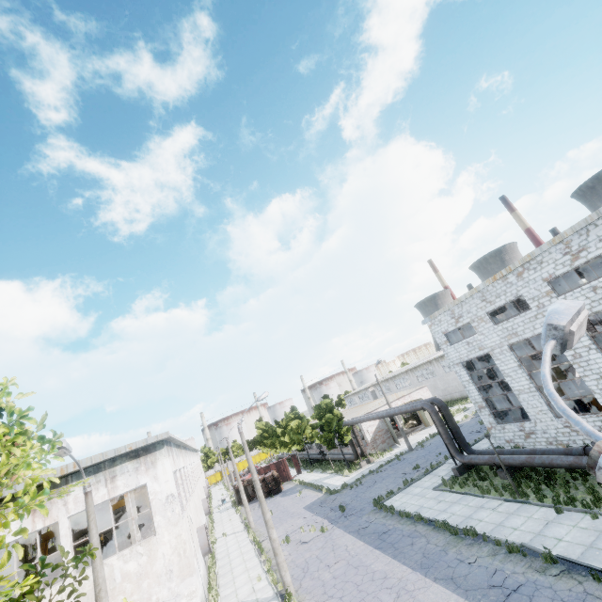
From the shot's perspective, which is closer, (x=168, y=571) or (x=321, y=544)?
(x=168, y=571)

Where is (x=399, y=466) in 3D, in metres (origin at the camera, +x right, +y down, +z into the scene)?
(9.82, 16.50, 30.08)

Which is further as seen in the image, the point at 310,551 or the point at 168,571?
the point at 310,551

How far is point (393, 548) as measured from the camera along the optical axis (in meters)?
16.1

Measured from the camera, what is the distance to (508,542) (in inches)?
504

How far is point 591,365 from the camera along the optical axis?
16781 mm

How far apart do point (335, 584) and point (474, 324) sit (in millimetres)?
18527

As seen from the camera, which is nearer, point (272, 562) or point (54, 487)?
point (54, 487)

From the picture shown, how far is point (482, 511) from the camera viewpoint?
16.1m

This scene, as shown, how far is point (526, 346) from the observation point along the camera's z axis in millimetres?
28516

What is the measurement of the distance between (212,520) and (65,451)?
127ft

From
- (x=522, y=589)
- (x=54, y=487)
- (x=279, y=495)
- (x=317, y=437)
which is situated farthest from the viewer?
(x=279, y=495)

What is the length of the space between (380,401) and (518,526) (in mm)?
29459

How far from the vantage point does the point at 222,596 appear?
1886cm

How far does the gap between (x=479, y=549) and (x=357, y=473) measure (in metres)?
22.3

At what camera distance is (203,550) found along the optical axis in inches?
885

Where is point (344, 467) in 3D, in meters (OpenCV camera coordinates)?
(5.78, 21.92, 39.75)

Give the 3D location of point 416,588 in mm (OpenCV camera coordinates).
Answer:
(4809, 11993, 12562)

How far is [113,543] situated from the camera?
4269 centimetres

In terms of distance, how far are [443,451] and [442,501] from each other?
11067mm

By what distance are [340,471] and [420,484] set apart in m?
17.0

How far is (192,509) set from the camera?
2419 centimetres

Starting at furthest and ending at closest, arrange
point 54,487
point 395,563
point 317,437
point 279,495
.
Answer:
point 279,495, point 317,437, point 54,487, point 395,563
